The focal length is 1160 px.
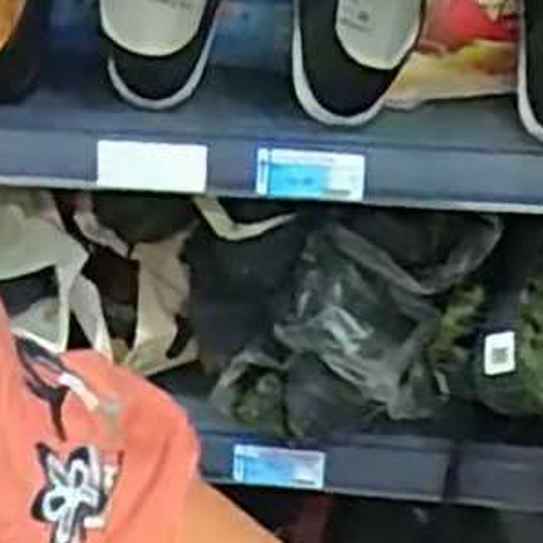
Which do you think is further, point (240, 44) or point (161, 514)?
point (240, 44)

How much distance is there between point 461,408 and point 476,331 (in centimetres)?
9.1

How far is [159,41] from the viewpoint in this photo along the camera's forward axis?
2.876 ft

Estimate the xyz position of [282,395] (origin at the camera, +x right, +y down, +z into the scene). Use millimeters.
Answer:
(10, 111, 1024)

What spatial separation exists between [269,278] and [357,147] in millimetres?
222

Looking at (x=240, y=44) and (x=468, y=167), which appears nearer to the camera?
(x=468, y=167)

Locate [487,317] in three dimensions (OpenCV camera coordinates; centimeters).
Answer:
(17.7, 3.8, 94.6)

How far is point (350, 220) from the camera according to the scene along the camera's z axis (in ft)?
3.213

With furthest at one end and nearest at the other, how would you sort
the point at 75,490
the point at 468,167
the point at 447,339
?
the point at 447,339 > the point at 468,167 > the point at 75,490

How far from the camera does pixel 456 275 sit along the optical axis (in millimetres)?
981

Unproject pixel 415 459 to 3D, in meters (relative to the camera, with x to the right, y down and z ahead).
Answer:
(0.129, 0.168, 1.025)

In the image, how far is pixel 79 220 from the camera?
3.556ft

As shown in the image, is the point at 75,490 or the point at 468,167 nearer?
the point at 75,490

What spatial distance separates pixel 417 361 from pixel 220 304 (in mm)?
217

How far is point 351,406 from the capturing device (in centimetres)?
101.6

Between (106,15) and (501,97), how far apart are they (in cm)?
31.8

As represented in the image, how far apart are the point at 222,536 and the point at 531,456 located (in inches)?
27.90

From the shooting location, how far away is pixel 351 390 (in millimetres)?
1007

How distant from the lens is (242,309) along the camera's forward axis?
110.7 centimetres

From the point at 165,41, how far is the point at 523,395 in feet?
1.285

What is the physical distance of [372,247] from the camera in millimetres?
974

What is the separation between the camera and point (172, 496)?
1.095 ft

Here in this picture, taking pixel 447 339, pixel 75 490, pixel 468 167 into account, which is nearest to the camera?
pixel 75 490
